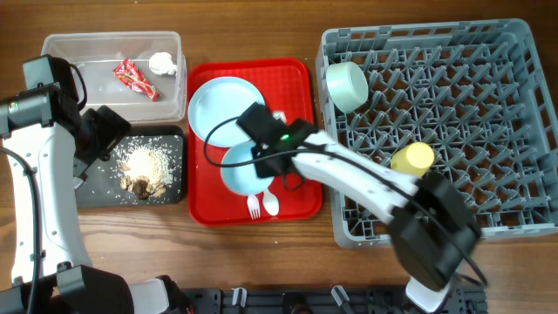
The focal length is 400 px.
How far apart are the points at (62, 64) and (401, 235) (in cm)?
51.6
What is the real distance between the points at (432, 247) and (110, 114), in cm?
54.7
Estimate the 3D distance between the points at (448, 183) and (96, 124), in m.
0.542
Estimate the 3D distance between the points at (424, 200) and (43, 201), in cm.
43.6
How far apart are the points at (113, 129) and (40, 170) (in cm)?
23.0
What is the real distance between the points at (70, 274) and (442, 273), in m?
0.402
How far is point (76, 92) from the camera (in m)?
0.581
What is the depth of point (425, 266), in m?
0.452
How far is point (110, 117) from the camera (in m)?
0.683
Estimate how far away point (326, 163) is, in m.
0.541
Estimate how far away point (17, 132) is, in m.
0.457
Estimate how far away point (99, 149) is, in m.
0.647
